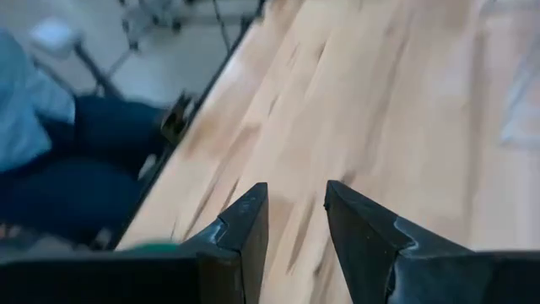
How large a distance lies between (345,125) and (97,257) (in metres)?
0.380

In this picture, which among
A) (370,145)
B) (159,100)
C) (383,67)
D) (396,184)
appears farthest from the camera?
(159,100)

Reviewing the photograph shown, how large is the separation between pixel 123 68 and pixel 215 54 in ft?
2.717

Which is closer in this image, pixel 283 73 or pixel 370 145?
pixel 370 145

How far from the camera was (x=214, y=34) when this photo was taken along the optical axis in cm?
201.7

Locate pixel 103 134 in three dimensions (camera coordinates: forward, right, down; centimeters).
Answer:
(71.8, -43.8, -4.2)

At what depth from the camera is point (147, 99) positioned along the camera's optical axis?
1.818 m

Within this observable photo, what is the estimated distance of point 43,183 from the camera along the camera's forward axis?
649 millimetres

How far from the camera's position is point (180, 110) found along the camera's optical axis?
460mm

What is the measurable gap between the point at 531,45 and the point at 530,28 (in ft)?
0.115

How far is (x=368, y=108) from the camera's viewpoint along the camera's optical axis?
1.285 ft

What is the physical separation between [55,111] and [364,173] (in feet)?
2.386

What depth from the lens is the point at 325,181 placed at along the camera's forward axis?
349 mm

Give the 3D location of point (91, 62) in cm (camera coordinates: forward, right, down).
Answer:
(90.4, -59.2, -29.6)

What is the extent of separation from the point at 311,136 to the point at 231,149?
126 mm

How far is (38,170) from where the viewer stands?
2.126 feet

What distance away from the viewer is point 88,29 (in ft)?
9.018

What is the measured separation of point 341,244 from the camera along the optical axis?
0.289 feet

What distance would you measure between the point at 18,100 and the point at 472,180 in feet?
2.750

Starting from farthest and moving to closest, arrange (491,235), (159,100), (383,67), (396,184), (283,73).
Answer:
1. (159,100)
2. (283,73)
3. (383,67)
4. (396,184)
5. (491,235)

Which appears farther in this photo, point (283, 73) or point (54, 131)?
point (54, 131)

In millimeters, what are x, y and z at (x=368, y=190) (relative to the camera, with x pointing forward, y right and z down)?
(326, 120, 48)
